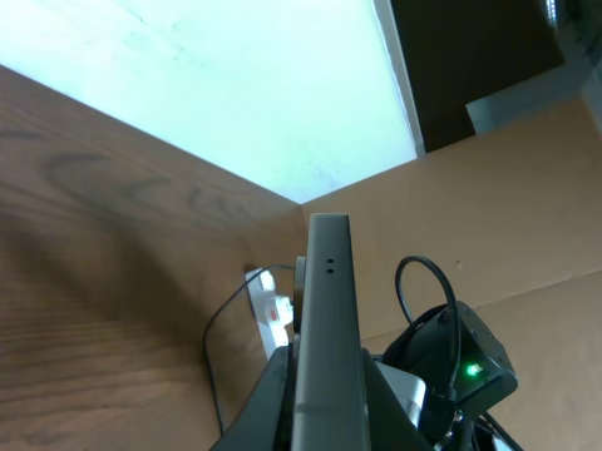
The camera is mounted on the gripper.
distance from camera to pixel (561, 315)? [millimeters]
878 mm
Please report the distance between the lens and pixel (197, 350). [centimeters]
54.2 cm
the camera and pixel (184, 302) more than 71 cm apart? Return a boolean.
false
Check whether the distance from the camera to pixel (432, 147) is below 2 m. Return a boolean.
true
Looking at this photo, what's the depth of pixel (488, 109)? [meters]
0.997 m
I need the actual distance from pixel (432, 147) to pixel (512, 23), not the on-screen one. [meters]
0.348 m
